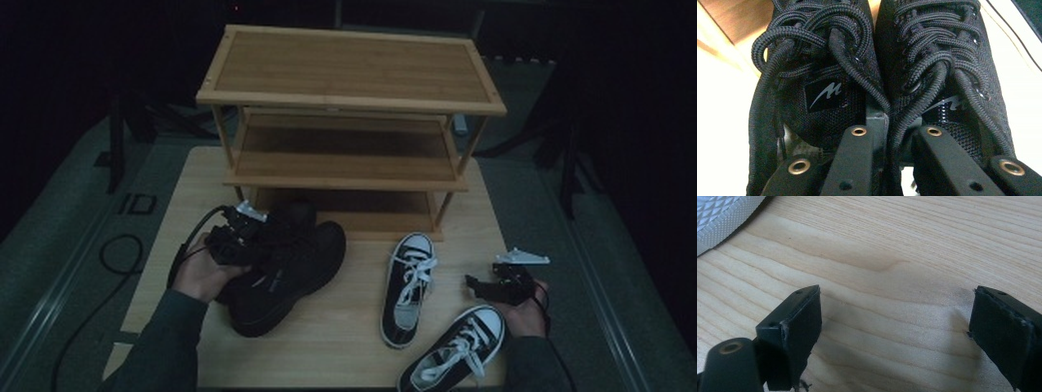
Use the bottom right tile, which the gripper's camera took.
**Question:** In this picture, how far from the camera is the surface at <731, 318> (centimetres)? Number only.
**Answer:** 10.9

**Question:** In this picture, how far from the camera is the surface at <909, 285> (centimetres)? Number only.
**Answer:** 11.4

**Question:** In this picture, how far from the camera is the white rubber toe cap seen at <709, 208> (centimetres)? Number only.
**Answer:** 11.1

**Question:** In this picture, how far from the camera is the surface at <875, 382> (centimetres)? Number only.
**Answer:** 9.4

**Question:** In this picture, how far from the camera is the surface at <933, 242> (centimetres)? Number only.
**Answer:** 12.7

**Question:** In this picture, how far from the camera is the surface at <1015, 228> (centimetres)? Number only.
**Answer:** 13.0

